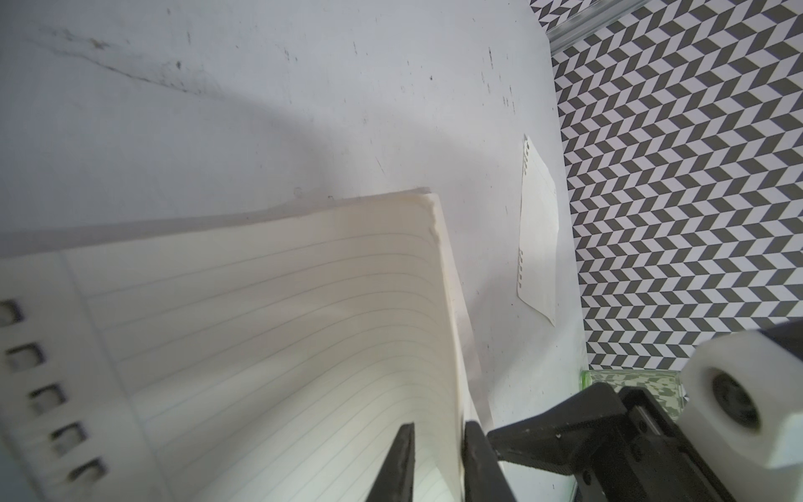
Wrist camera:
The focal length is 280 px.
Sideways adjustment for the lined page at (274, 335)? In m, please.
left by 0.053 metres
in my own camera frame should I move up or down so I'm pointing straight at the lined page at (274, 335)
up
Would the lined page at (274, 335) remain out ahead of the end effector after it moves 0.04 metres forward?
no
